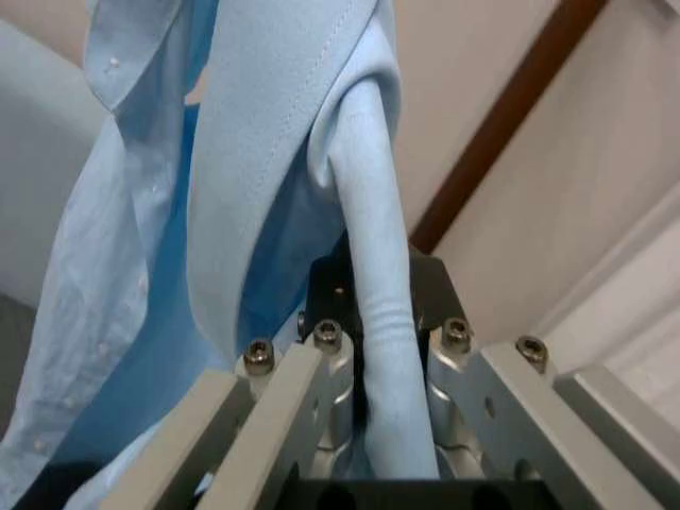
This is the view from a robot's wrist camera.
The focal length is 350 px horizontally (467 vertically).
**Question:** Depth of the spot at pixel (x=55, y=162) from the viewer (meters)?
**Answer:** Approximately 0.615 meters.

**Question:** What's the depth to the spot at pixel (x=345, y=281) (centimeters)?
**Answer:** Approximately 11.3 centimeters.

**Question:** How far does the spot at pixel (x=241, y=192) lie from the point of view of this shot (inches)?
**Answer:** Approximately 4.7 inches.

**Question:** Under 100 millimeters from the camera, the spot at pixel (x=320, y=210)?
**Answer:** Nope.

